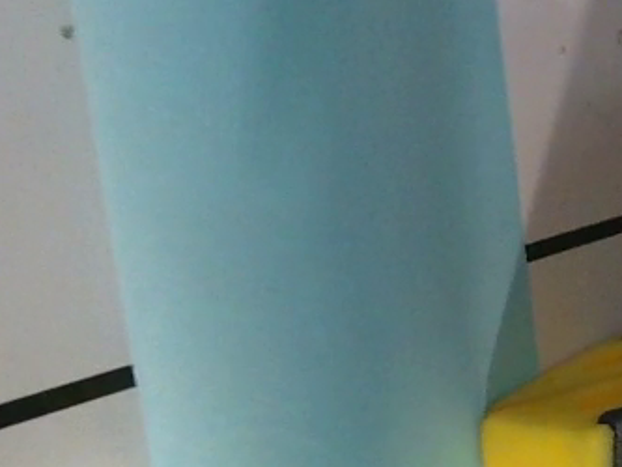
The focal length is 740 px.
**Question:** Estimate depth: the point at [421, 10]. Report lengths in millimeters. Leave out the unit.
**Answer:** 148

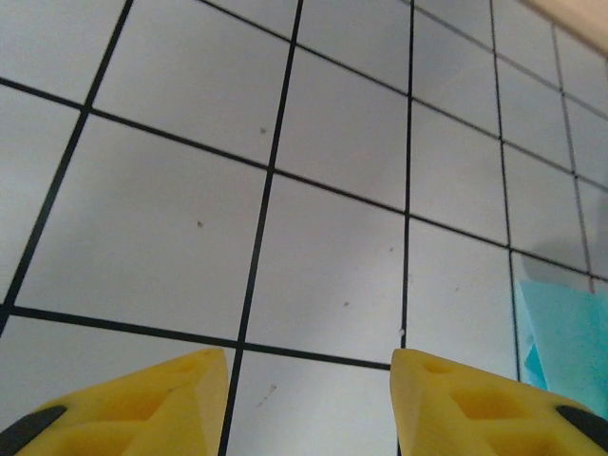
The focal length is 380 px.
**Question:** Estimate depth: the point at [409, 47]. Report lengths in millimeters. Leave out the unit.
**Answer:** 309

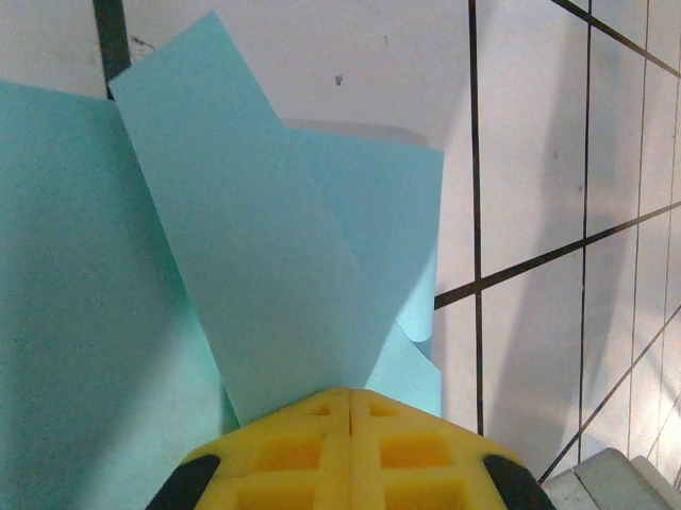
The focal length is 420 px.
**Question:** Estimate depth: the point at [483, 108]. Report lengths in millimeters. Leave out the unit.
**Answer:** 130

